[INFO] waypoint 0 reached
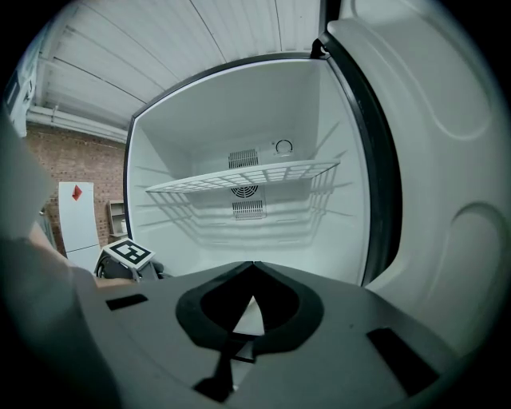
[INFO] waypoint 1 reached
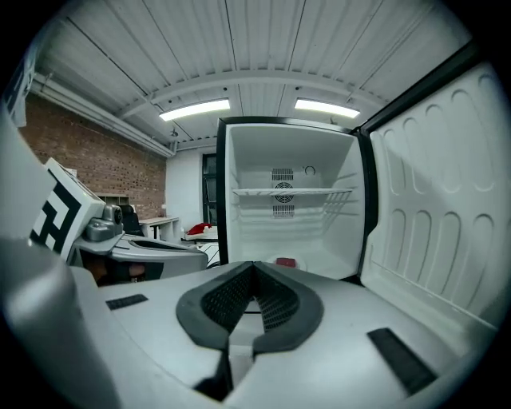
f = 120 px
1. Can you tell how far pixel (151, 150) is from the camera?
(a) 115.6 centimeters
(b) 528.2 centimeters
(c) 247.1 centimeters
c
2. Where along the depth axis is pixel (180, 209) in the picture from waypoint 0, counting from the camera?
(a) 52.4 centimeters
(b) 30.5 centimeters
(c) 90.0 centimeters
b
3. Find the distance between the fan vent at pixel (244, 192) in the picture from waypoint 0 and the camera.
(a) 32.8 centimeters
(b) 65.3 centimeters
a
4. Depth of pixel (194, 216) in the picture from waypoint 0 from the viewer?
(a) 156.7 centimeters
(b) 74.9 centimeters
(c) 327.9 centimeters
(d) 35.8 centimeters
d
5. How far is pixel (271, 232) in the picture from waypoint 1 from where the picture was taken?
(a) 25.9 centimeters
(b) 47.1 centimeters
b
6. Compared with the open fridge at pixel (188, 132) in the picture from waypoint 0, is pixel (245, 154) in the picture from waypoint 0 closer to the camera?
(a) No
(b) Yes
a
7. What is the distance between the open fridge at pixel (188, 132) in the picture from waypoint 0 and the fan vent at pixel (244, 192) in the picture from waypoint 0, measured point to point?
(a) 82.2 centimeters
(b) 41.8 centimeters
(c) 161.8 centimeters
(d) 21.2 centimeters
d
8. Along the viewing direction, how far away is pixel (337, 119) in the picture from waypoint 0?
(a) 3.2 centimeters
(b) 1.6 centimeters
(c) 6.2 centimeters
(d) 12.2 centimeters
d
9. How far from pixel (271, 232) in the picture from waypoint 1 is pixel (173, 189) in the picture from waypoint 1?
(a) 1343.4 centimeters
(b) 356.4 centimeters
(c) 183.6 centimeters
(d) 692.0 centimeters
b
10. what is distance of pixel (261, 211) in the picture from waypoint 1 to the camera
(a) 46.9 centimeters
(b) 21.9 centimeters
a
